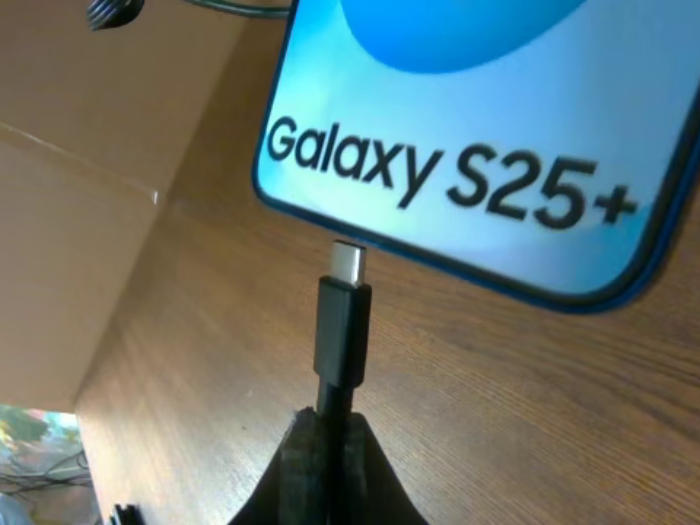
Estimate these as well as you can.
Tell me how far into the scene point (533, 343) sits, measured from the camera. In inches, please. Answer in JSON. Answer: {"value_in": 10.2}
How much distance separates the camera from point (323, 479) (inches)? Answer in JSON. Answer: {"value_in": 3.0}
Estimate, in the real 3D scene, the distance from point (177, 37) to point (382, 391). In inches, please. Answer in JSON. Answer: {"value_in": 25.5}
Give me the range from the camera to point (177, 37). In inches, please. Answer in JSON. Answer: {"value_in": 28.0}
